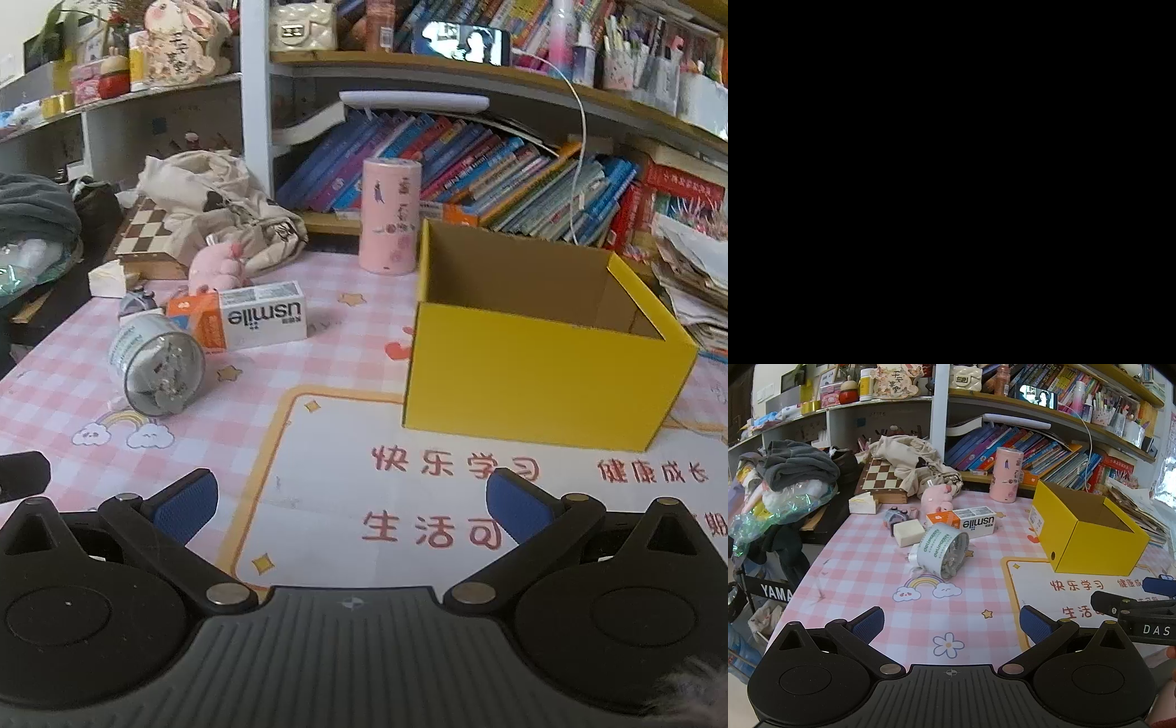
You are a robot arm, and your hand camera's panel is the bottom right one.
The cream rectangular block seen at [908, 533] and point [966, 383] sit about 49 centimetres from each other.
Looking through the camera, the pink plush pig seen at [938, 498] is about 45 centimetres away.
From the lens, the cream rectangular block seen at [908, 533] is about 39 centimetres away.
Point [974, 423] has a depth from the camera of 56 centimetres.
Looking through the camera, the small grey toy seen at [896, 516] is about 43 centimetres away.
